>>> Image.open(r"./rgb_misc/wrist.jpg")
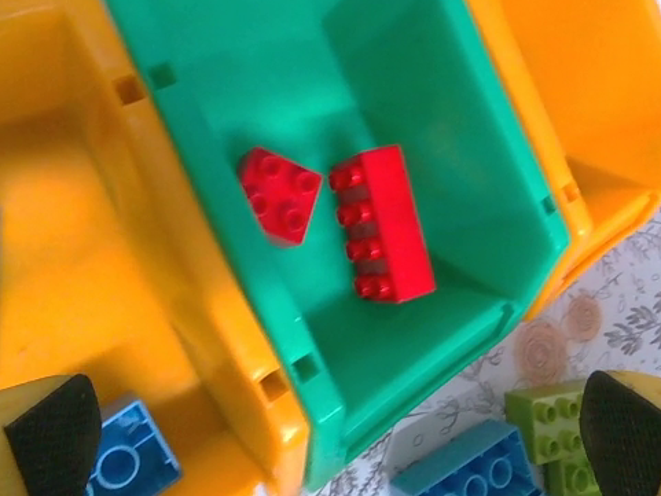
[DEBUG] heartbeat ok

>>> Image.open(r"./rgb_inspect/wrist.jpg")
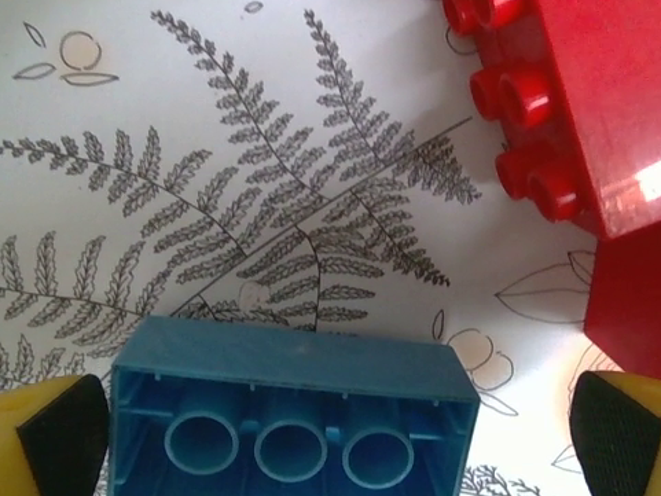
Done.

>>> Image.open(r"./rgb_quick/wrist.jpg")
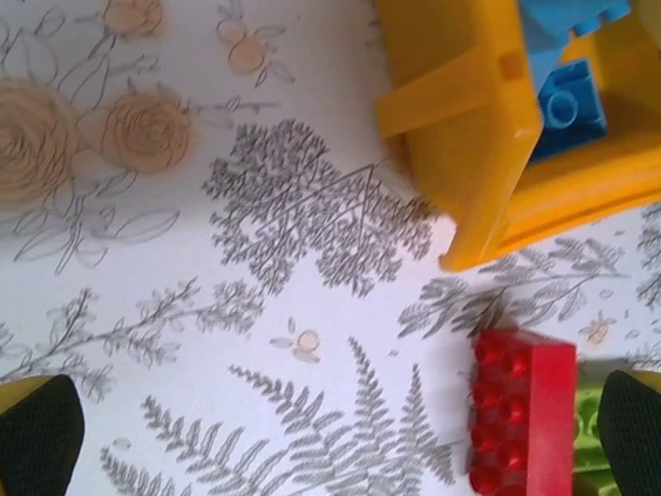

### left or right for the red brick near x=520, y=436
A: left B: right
B

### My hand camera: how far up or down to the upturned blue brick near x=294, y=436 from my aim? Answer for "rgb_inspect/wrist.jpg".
16 mm down

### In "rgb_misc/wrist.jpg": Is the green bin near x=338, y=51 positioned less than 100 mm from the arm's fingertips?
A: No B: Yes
A

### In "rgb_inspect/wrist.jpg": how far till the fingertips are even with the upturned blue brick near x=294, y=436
6 mm

